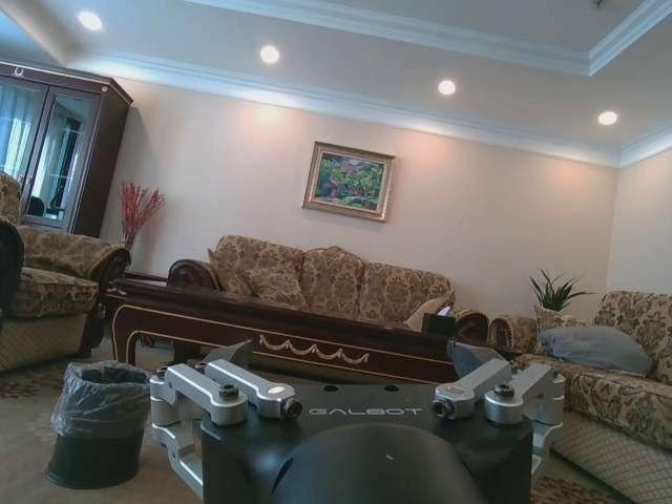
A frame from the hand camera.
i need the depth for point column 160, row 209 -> ~3.716 m
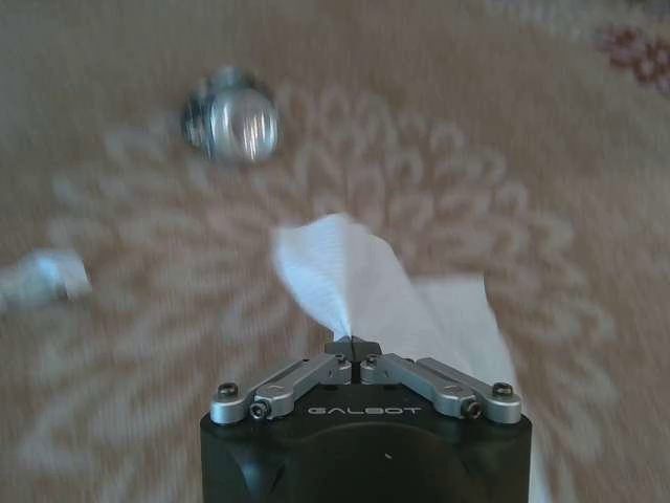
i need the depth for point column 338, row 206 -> ~0.363 m
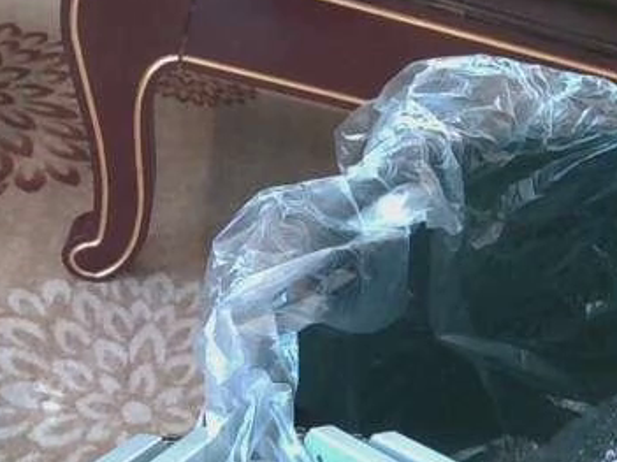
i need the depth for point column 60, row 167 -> ~0.982 m
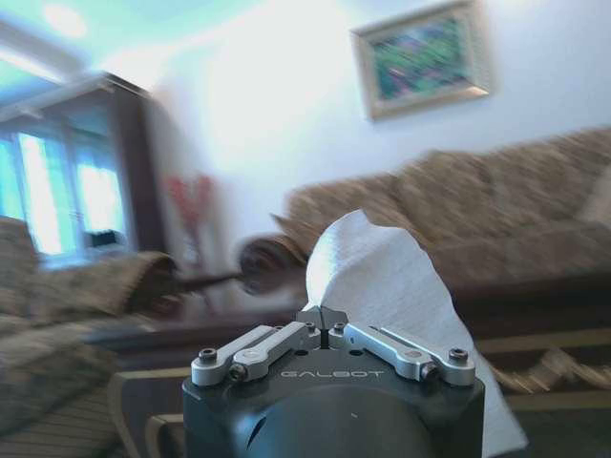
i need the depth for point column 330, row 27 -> ~2.072 m
